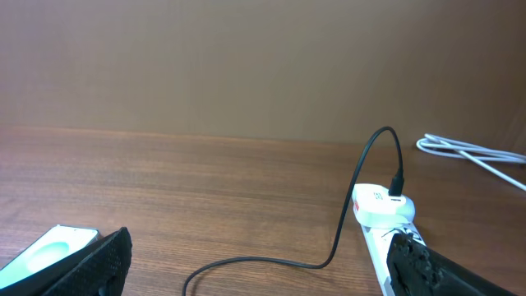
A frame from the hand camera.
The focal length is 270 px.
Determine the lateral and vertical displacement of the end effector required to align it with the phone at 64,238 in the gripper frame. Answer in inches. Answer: left: 9.7, down: 6.7
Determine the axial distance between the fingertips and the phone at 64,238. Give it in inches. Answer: 7.0
